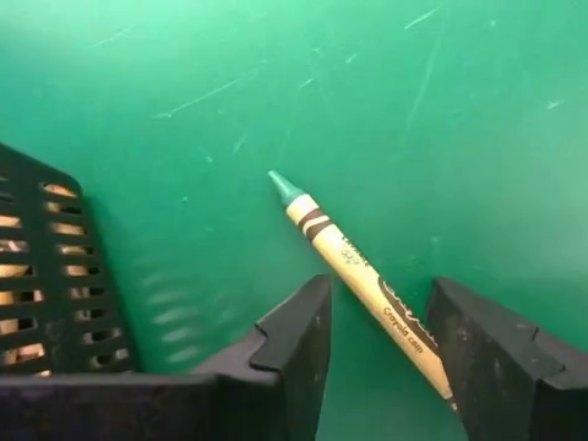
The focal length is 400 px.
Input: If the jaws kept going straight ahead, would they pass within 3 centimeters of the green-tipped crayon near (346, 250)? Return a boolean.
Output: True
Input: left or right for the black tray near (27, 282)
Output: Left
